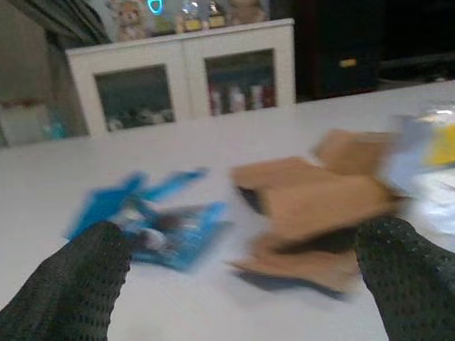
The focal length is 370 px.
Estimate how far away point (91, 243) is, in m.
0.08
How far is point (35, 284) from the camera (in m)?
0.07
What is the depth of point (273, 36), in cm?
117.5
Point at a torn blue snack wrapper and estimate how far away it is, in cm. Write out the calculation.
Position in the image: (170, 237)
Endpoints: (87, 196), (221, 226)
Span in the image = √((221 − 87)² + (226 − 196)²) = 137 px
Physical span ≈ 11.9 cm
Distance from the camera = focal length × physical span ÷ span in the image = 370 × 11.9 ÷ 137 = 32.1 cm
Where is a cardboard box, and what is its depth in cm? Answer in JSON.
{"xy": [315, 205], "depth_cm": 27.9}
